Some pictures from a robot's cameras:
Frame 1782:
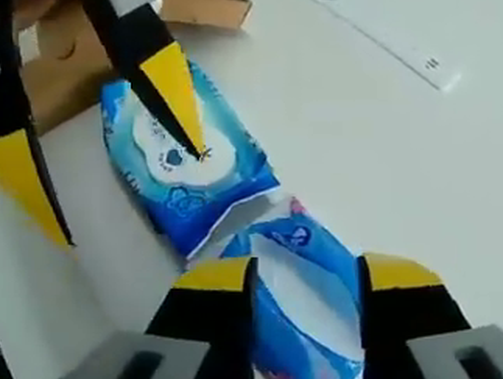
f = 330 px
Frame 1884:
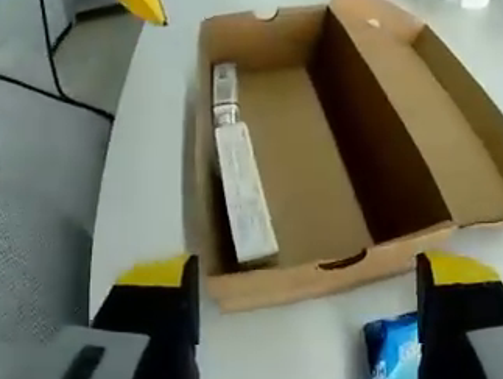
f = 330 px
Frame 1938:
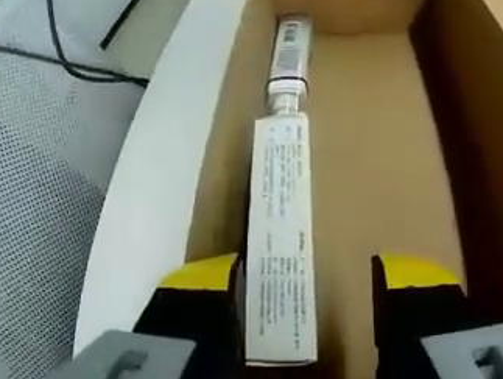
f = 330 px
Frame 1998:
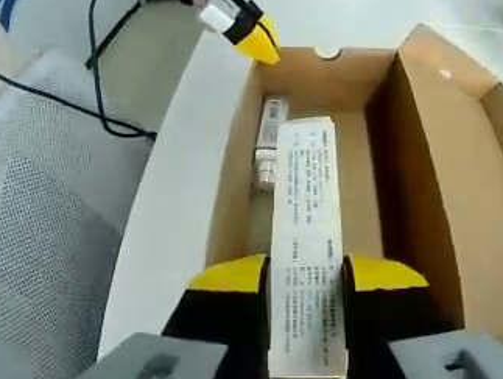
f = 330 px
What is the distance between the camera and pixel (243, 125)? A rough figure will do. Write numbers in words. two hundred ninety-three millimetres
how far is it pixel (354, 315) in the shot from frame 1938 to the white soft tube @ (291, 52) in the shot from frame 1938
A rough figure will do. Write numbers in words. one hundred eighty-eight millimetres
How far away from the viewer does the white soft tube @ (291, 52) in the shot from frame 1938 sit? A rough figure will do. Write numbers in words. two hundred thirty millimetres
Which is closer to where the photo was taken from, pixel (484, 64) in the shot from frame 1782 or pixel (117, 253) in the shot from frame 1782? pixel (117, 253) in the shot from frame 1782
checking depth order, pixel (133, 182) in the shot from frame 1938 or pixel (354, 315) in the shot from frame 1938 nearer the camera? pixel (354, 315) in the shot from frame 1938
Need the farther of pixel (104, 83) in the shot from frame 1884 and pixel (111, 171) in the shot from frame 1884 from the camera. pixel (104, 83) in the shot from frame 1884
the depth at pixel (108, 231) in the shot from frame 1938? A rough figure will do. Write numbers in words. two hundred thirty-six millimetres
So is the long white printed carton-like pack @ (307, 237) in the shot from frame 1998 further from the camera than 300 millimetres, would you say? no
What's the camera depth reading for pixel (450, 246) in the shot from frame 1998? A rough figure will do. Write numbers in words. one hundred eighty-six millimetres
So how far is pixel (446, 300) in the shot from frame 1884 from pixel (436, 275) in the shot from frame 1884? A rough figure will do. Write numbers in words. twelve millimetres
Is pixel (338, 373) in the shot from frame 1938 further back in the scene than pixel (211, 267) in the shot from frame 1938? yes
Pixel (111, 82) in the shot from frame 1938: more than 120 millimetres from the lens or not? yes
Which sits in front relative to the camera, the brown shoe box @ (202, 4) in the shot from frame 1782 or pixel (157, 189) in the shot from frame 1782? pixel (157, 189) in the shot from frame 1782
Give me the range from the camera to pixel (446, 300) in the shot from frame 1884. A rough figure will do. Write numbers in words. seventy-six millimetres
